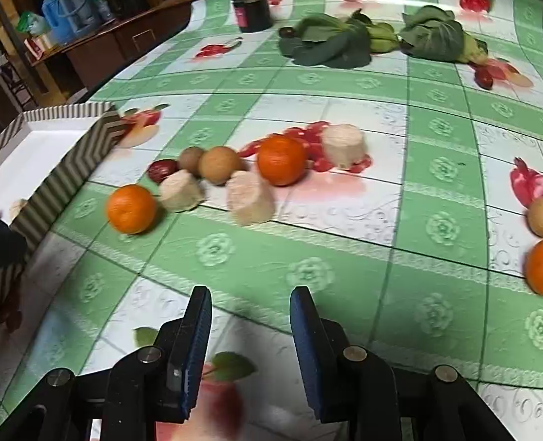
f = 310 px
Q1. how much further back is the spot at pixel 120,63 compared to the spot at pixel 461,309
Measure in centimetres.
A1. Roughly 113.1 cm.

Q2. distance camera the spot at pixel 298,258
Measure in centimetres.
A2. Roughly 16.5 cm.

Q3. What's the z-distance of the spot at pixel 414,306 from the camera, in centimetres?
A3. Roughly 13.6 cm.

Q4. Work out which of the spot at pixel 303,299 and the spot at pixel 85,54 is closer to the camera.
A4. The spot at pixel 303,299.

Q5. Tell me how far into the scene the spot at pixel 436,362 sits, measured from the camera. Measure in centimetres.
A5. Roughly 11.6 cm.

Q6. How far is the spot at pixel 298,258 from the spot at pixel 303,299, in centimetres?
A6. Roughly 5.5 cm.

